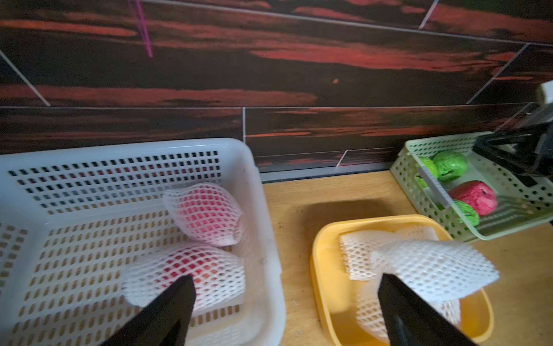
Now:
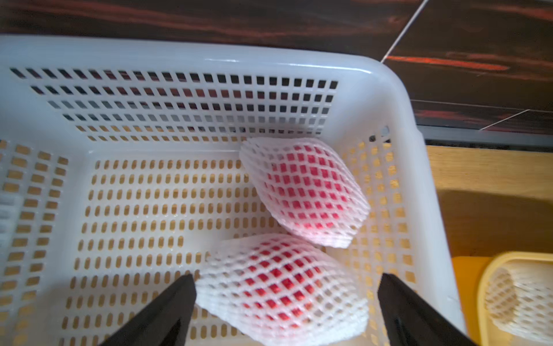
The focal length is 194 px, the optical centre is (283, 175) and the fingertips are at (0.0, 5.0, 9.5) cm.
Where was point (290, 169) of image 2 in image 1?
[192, 201]
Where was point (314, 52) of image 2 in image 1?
[198, 139]
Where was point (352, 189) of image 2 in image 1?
[229, 204]
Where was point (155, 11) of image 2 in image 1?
[106, 132]
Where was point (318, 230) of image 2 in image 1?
[211, 232]
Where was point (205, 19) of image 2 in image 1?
[137, 132]
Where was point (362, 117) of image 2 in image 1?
[236, 166]
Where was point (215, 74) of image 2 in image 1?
[143, 157]
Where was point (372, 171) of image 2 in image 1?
[244, 194]
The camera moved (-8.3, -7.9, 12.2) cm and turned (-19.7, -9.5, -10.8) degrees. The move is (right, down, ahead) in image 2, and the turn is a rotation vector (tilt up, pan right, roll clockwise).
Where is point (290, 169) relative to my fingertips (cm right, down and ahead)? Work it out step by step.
Match in image 1: (192, 201)
Lens distortion: small
Corrected for the turn = (192, 201) rotated by (19.7, 9.5, 10.8) degrees = (230, 120)
Disparity in x = 230 - 290 = -60 px
Pixels from centre = 230 - 283 = -53 px
Depth = (focal length · move right - pixels from centre · move ahead) / disparity = (194 · (-8.3) - (-53) · 12.2) / (-60) = (-1610.2 - (-646.6)) / (-60) = -963.6 / (-60) = 16.1 cm
Right of the camera = (x - centre x) · depth / focal length = (290 - 283) · 16.1 / 194 = 0.6 cm
Down from the camera = (y - centre y) · depth / focal length = (169 - 175) · 16.1 / 194 = -0.5 cm
From the fingertips = (right, down, depth) - fingertips = (0.6, -0.5, 16.1) - (0.0, 5.0, 9.5) = (0.6, -5.5, 6.6) cm
Would closing now pinch that exact spot? no
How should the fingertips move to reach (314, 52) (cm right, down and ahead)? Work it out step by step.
Match in image 1: (198, 139)
Lens distortion: small
Corrected for the turn = (198, 139) rotated by (19.7, 9.5, 10.8) degrees = (240, 52)
Disparity in x = 240 - 314 = -74 px
Pixels from centre = 240 - 283 = -43 px
Depth = (focal length · move right - pixels from centre · move ahead) / disparity = (194 · (-8.3) - (-43) · 12.2) / (-74) = (-1610.2 - (-524.6)) / (-74) = -1085.6 / (-74) = 14.7 cm
Right of the camera ≈ 2.4 cm
Down from the camera ≈ -8.8 cm
From the fingertips = (right, down, depth) - fingertips = (2.4, -8.8, 14.7) - (0.0, 5.0, 9.5) = (2.4, -13.8, 5.2) cm
Would closing now pinch that exact spot? no
